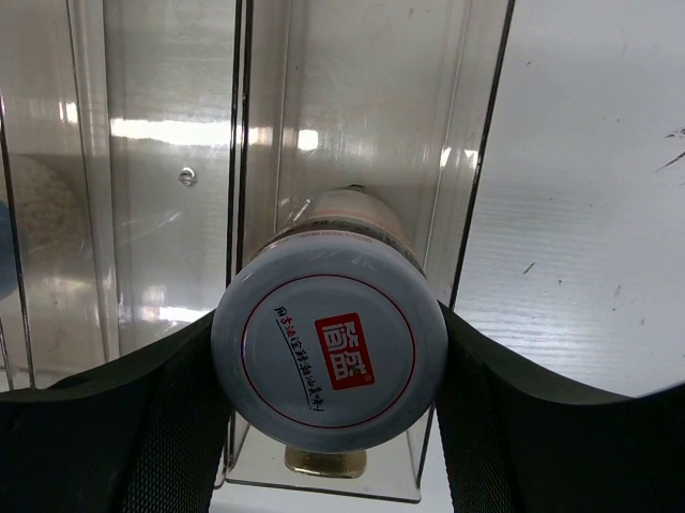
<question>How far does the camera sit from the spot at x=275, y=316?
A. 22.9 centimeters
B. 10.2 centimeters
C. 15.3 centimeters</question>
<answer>B</answer>
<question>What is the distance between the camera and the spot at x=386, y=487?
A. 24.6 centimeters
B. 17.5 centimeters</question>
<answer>A</answer>
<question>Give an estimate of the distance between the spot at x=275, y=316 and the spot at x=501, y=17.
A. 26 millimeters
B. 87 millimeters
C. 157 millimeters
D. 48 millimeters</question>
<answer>C</answer>
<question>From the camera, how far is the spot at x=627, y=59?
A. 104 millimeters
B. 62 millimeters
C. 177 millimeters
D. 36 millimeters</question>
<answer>C</answer>
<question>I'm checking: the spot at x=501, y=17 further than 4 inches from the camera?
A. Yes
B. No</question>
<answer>A</answer>
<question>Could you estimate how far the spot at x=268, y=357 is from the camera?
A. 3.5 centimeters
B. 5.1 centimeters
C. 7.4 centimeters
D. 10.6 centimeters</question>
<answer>D</answer>
